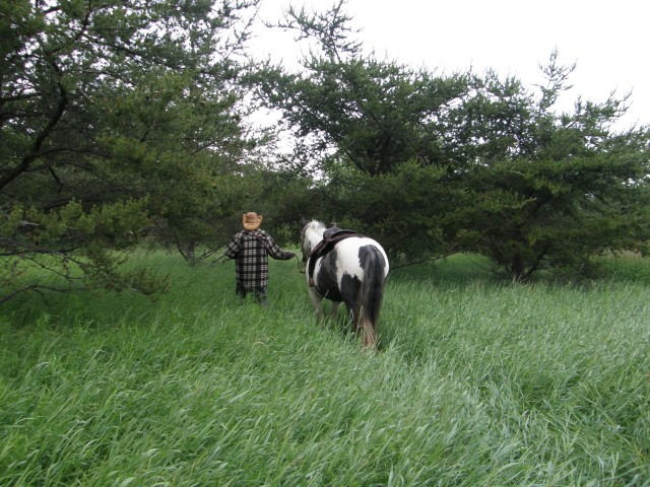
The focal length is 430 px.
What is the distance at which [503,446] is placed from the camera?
2.31 metres

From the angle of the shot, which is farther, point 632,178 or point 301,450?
point 632,178

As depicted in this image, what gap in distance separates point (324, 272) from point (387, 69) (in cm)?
488

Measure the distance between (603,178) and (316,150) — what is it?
5.34 meters

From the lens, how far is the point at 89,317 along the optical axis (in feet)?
12.5

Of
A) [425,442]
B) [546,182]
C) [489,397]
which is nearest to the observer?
[425,442]

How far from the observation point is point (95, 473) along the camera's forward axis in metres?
1.69

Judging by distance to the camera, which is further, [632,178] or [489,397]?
[632,178]

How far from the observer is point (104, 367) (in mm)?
2662

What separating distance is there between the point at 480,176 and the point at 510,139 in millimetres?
1021

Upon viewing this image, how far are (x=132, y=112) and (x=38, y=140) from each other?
1343 mm

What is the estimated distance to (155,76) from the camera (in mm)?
3783

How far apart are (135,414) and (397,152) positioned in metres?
7.32

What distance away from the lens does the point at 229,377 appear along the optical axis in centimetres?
277

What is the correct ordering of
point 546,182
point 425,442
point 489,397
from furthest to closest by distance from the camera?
point 546,182
point 489,397
point 425,442

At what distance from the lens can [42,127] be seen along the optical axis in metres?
4.76

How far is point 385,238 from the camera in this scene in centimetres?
798

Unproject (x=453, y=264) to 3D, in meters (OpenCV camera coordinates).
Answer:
(3.42, 0.55, 11.47)

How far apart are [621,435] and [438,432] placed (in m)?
1.32

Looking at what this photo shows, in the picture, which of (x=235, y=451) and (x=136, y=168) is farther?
(x=136, y=168)

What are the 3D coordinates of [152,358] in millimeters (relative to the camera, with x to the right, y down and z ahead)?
(-1171, 784, 2932)

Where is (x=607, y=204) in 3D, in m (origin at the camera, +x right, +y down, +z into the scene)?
(5.64, -0.78, 8.59)

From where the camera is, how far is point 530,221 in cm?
820
